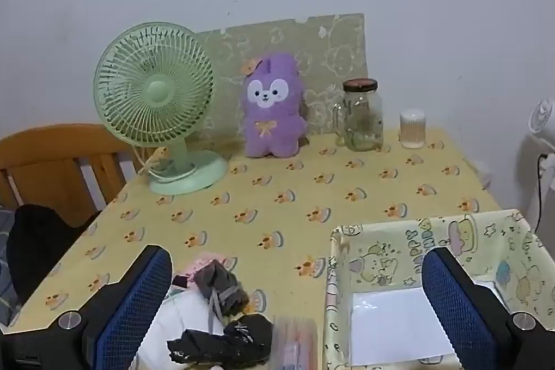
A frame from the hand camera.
Q1. Suppose the green desk fan at (154, 74) and a cup placed at the exact middle of the image trade positions. Which way does the green desk fan at (154, 74) travel, right or left?
A1. right

Q2. If the camera pans right, will the box at (496, 246) drift toward the middle of the frame?
A2. yes

Q3. Would moving the green desk fan at (154, 74) a bit to the right, as the camera sees it, bring it sideways closer to the purple plush bunny at (275, 126)?
A3. yes

